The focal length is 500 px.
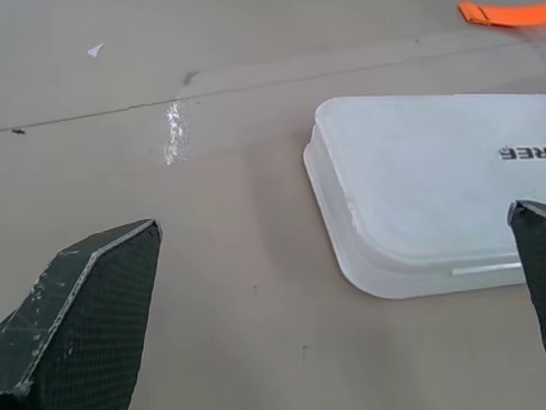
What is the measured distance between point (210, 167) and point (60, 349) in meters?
0.152

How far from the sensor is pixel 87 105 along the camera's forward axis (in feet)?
0.747

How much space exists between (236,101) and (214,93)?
0.038 feet

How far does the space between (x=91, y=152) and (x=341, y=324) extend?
0.122m

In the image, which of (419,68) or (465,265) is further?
(419,68)

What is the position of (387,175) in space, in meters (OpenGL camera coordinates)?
(0.044, 0.011, -0.190)

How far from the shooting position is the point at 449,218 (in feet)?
0.582

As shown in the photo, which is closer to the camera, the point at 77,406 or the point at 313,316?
the point at 77,406

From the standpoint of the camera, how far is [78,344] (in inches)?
2.60

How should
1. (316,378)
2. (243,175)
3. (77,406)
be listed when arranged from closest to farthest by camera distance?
(77,406), (316,378), (243,175)

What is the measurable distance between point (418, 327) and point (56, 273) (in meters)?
0.129

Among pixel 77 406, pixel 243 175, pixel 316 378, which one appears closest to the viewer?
pixel 77 406

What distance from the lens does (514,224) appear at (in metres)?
0.098

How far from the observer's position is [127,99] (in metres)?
0.234

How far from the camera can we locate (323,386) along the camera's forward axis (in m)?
0.151

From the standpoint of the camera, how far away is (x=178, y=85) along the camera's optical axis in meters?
0.247

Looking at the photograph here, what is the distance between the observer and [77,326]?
6.6 cm

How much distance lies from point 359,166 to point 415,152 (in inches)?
0.98

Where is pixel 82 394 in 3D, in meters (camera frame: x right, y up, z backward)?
(-0.025, -0.025, -0.066)

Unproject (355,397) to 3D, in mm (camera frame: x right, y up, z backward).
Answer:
(25, -58, -150)

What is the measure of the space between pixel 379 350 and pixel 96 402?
0.111 meters

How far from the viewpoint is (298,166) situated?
0.217 m
